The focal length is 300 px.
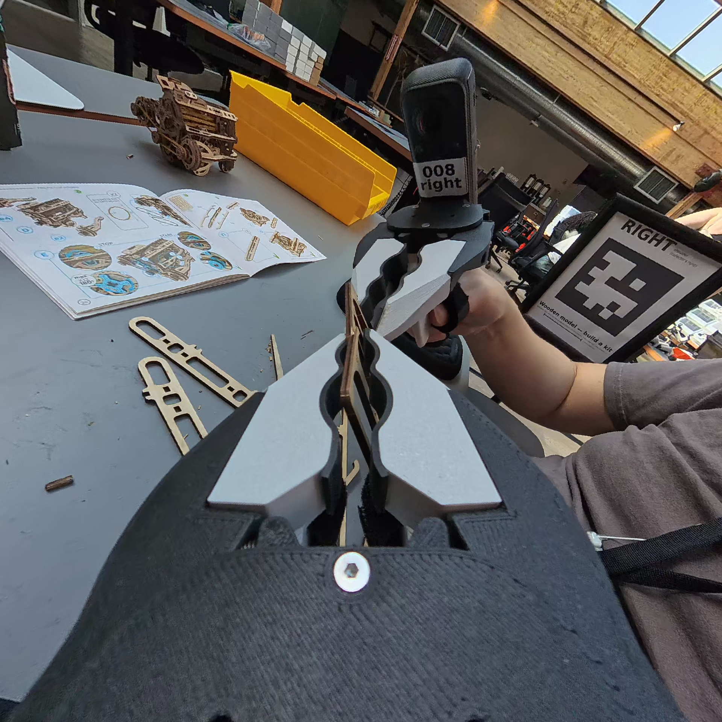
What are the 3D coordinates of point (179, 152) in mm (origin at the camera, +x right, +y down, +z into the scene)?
(-213, -246, 356)

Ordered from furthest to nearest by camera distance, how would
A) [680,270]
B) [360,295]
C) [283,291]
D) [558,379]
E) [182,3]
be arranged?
[182,3] → [680,270] → [558,379] → [283,291] → [360,295]

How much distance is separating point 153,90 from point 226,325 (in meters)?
0.619

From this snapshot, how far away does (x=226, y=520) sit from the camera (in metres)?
0.062

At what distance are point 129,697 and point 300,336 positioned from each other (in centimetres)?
26.6

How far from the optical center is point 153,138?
37.3 cm

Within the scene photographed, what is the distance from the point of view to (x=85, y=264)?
0.225m

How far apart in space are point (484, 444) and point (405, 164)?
189.6 cm

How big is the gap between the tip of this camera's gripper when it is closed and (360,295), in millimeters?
36

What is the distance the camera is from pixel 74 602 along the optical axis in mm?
120

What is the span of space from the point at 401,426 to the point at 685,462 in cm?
33.0

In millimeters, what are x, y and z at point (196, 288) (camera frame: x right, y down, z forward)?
(-146, -64, 268)

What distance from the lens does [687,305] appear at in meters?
0.582

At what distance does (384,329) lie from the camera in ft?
0.532

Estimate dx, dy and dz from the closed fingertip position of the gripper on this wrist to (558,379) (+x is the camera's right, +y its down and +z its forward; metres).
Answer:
(0.242, 0.037, 0.217)

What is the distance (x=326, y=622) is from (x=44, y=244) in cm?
31.1

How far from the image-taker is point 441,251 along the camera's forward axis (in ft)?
0.650

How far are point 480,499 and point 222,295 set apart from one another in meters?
0.281

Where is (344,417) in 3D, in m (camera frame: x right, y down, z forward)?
(-0.014, 0.047, 0.251)

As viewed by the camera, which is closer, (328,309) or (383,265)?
(383,265)

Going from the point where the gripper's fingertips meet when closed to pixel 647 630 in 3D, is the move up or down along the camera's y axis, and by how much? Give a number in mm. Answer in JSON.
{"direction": "down", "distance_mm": 204}

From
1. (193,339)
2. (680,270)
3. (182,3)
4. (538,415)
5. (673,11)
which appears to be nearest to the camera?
(193,339)

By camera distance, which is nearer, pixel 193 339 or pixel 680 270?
pixel 193 339

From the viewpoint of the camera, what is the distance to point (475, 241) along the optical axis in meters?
0.200

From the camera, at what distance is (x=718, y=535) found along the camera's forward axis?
0.211m

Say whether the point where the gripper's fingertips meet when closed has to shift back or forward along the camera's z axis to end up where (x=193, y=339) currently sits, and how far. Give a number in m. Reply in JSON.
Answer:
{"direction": "forward", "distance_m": 0.079}

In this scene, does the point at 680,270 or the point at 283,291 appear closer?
the point at 283,291
